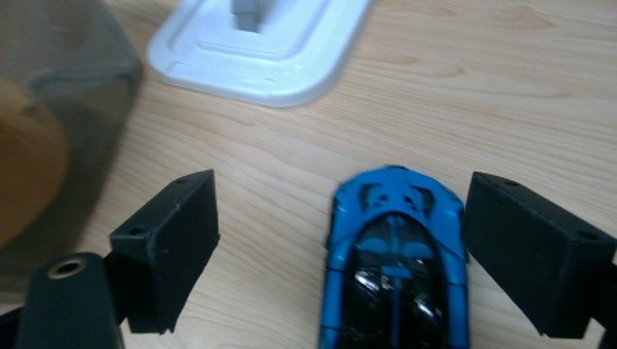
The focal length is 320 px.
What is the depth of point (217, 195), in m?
0.204
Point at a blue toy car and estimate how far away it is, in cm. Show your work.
Pixel: (395, 287)
Edge pixels: (328, 257), (464, 257)
Apparent span = 464 - 328 = 136 px
Real span ≈ 6.2 cm
Depth = focal length * real span / apparent span = 320 * 6.2 / 136 = 14.6 cm
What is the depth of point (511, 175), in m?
0.181
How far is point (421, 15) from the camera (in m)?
0.253
